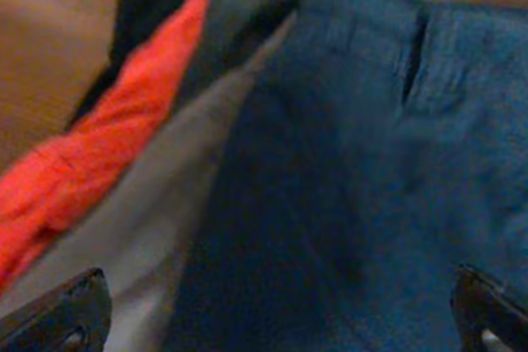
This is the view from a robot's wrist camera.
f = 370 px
What lateral correction lines the TCP up with the navy cloth at pixel [393, 150]? Answer in cm. Roughly is fine. -> right: 5 centimetres
how much further forward from fingertips to the navy cloth at pixel [393, 150]
Answer in cm. Roughly is fine. -> 9 centimetres
Please say if the fabric at pixel [47, 190] is on the left or right of the tool. -> left
